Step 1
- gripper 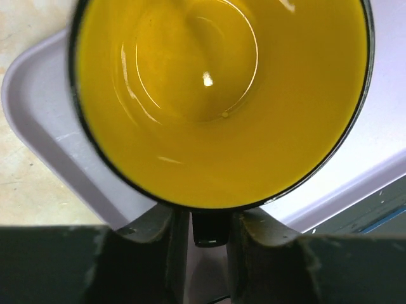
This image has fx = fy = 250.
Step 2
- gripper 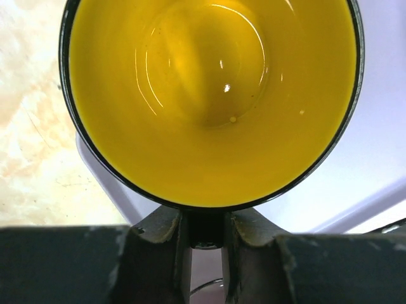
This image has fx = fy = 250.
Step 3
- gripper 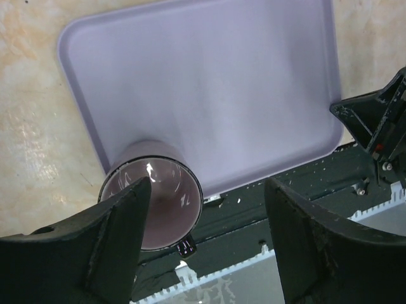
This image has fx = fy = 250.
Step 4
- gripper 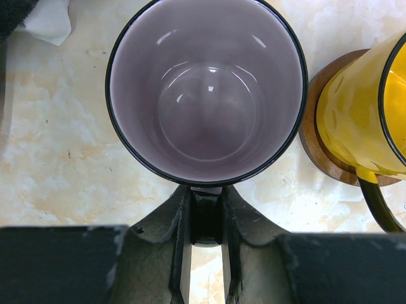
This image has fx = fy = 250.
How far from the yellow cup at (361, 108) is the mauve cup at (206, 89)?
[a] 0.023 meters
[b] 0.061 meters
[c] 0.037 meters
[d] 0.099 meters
[d]
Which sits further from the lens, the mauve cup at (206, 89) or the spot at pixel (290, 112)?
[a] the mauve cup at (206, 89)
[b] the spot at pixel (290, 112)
[a]
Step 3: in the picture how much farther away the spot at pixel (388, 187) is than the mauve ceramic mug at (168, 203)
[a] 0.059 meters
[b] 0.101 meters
[b]
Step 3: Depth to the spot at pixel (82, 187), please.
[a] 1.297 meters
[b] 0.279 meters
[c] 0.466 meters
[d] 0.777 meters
[b]
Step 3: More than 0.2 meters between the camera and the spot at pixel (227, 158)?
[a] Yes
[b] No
[a]
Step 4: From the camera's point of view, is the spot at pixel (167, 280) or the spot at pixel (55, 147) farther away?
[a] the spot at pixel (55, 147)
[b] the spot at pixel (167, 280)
[a]
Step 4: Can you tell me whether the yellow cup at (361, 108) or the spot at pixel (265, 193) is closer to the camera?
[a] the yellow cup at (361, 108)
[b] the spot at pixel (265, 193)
[a]
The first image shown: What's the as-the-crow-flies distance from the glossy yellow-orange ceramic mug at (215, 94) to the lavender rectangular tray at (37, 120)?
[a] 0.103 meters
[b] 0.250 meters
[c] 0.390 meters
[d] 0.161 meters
[a]
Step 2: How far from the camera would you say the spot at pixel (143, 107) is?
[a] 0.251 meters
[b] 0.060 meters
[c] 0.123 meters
[c]
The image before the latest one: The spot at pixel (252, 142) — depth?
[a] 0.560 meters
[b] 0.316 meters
[b]
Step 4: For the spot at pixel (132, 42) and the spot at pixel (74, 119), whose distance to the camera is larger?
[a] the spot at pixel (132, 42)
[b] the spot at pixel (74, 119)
[b]
